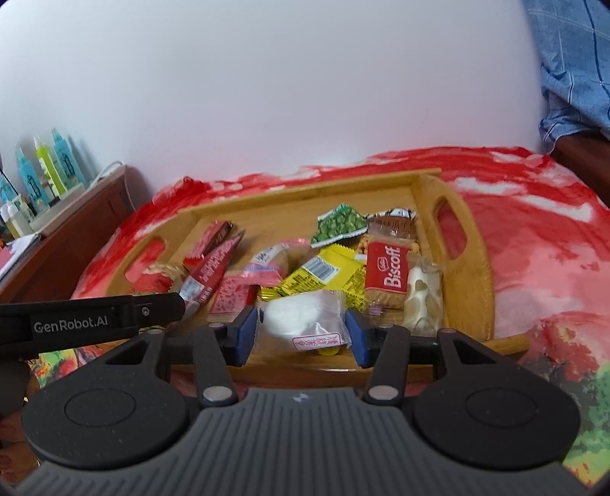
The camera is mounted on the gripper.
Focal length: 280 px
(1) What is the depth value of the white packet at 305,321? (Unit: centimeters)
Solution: 14 cm
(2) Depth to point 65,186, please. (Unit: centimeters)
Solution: 54 cm
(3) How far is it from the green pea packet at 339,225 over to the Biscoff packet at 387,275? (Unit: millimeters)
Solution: 73 mm
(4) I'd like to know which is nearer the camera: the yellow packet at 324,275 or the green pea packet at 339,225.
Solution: the yellow packet
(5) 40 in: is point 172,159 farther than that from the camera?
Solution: no
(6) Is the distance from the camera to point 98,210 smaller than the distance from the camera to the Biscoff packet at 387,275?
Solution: no
